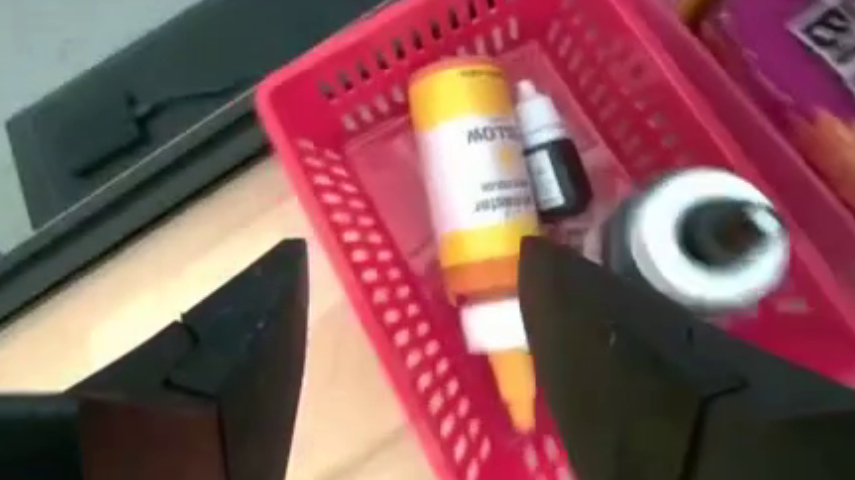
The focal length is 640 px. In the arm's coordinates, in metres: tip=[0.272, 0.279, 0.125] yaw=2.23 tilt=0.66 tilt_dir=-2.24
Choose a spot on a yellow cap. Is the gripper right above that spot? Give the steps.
Yellow cap: pixel (510, 361)
Spot straight below the gripper: (444, 301)
Offset right in the picture ≈ 0.020 m
Offset up in the picture ≈ -0.020 m
Picture right, in the arm's axes = (cos(yaw), sin(yaw)) = (cos(2.23), sin(2.23)) = (-0.612, 0.790)
Picture up, in the arm's axes = (-sin(yaw), cos(yaw)) = (-0.790, -0.612)
Move = offset right × picture right + offset up × picture up = 0.020 × (-0.612, 0.790) + (-0.020) × (-0.790, -0.612) = (0.004, 0.028) m
Goal = tip + move = (0.272, 0.279) + (0.004, 0.028) = (0.276, 0.307) m
Distance to move = √(0.004² + 0.028²) = 0.028 m
Lined up (within 0.02 m)? 0.028 ≥ 0.02, so no
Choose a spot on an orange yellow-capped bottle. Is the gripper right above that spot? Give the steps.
Orange yellow-capped bottle: pixel (461, 100)
Spot straight below the gripper: (444, 301)
Offset right in the picture ≈ 0.009 m
Offset up in the picture ≈ 0.061 m
Picture right, in the arm's axes = (cos(yaw), sin(yaw)) = (cos(2.23), sin(2.23)) = (-0.612, 0.790)
Picture up, in the arm's axes = (-sin(yaw), cos(yaw)) = (-0.790, -0.612)
Move = offset right × picture right + offset up × picture up = 0.009 × (-0.612, 0.790) + 0.061 × (-0.790, -0.612) = (-0.054, -0.030) m
Goal = tip + move = (0.272, 0.279) + (-0.054, -0.030) = (0.218, 0.249) m
Distance to move = √((-0.054)² + (-0.030)²) = 0.062 m
Lined up (within 0.02 m)? 0.062 ≥ 0.02, so no
